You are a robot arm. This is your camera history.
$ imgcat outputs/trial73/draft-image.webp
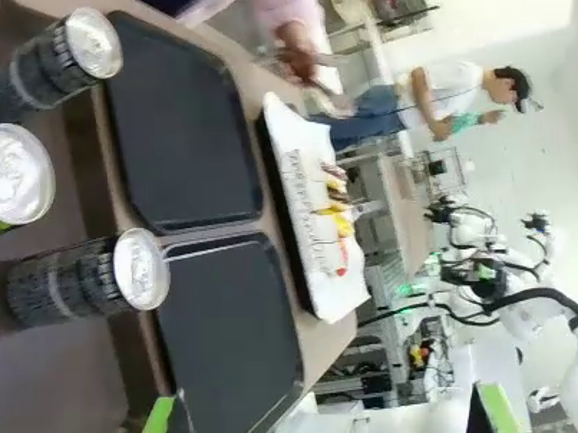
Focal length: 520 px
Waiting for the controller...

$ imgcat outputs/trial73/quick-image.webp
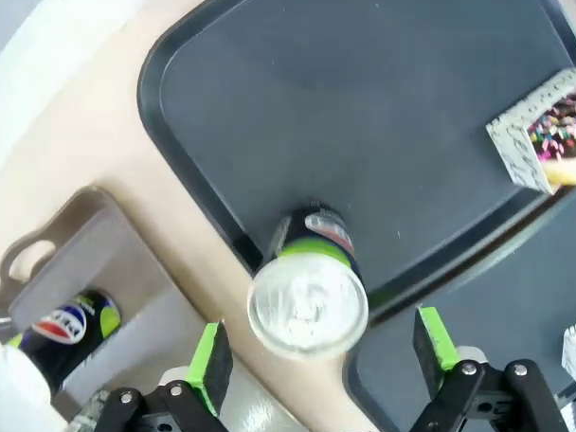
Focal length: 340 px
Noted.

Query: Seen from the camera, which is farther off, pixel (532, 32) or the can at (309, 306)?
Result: Pixel (532, 32).
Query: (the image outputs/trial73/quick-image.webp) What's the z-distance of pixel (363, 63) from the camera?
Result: 8.7 in.
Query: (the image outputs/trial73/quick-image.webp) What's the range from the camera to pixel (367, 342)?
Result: 10.7 in.
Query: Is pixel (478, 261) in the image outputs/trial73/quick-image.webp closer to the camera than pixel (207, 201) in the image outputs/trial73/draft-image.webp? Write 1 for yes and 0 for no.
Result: 1
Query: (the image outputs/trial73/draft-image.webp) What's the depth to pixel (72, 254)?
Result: 12.2 in.
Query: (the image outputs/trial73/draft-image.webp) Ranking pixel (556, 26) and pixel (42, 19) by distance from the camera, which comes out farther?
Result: Pixel (556, 26).
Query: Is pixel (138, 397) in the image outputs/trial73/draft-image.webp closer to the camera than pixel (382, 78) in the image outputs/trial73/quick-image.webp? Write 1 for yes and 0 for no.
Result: 0
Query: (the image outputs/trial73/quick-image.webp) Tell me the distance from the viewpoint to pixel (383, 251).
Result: 9.9 in.
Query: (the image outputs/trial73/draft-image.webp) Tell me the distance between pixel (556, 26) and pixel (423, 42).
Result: 42.0 in.
